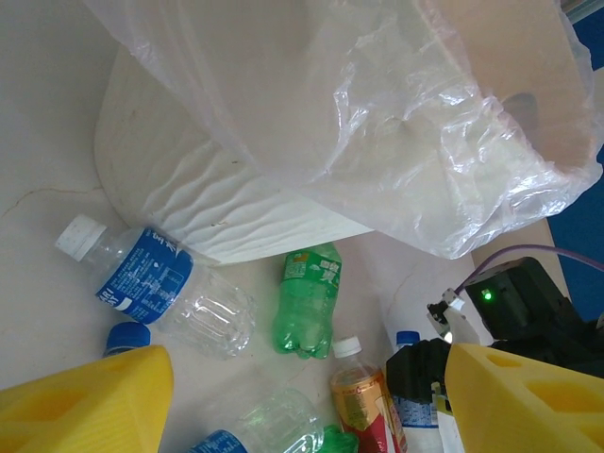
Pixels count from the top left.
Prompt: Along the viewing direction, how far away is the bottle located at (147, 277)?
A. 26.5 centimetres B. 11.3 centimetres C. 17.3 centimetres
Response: A

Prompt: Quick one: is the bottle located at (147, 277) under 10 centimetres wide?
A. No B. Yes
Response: B

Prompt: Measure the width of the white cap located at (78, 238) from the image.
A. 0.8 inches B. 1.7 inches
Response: A

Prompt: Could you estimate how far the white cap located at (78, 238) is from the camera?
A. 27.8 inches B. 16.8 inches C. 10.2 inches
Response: C

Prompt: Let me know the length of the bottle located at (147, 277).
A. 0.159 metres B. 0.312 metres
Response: A

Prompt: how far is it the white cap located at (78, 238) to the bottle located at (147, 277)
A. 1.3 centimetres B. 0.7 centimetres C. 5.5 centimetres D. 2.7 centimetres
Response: C

